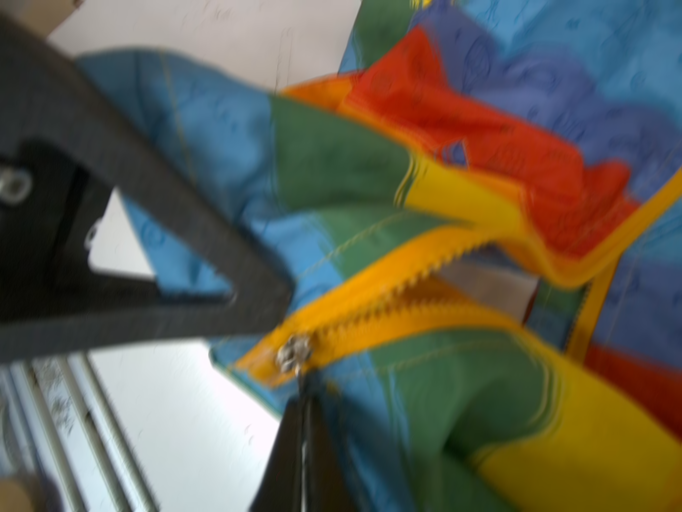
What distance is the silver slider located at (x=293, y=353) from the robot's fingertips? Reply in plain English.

The silver slider located at (x=293, y=353) sits 2.3 cm from the gripper's fingertips.

